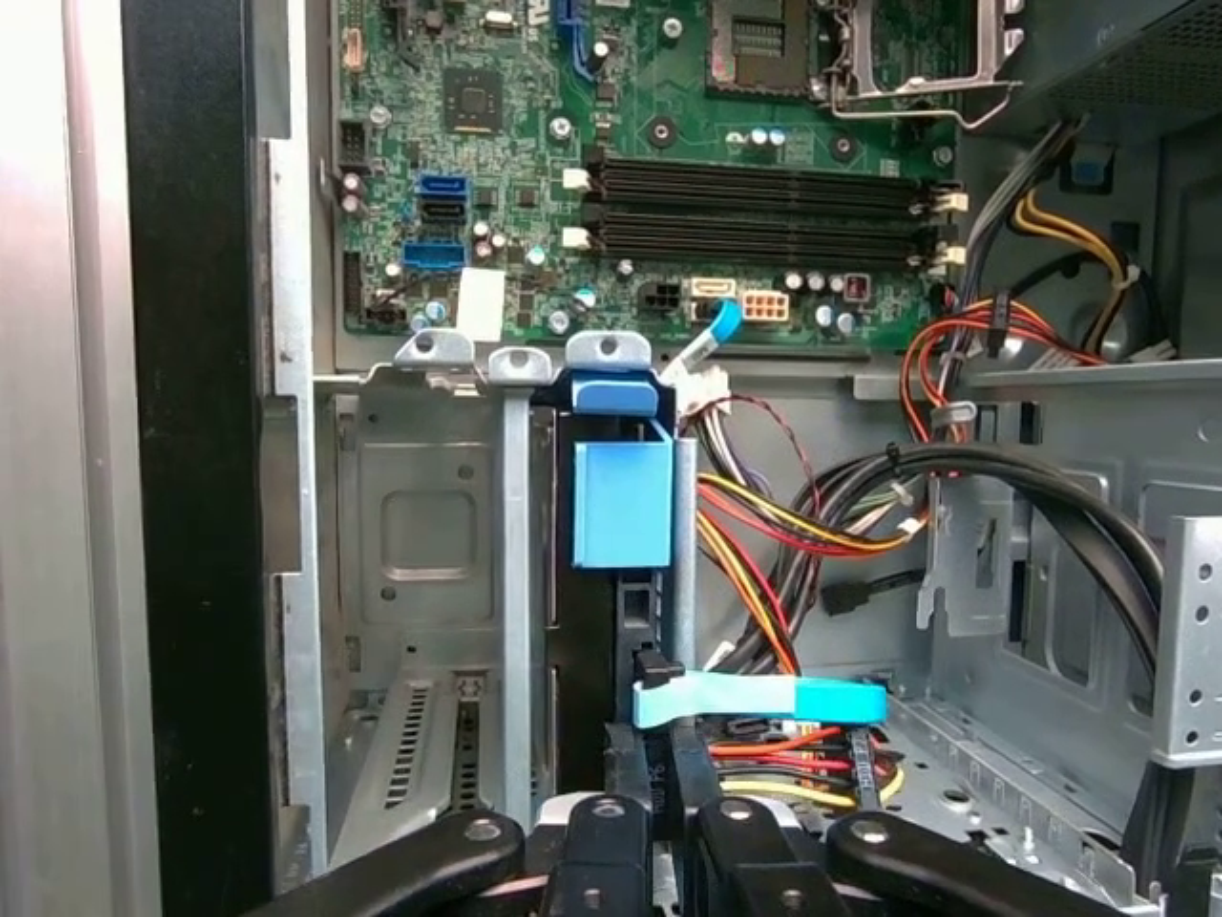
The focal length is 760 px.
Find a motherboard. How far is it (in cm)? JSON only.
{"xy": [562, 167], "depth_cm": 28.4}
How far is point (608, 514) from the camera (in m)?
0.155
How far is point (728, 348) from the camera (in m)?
0.307
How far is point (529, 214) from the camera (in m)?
0.283
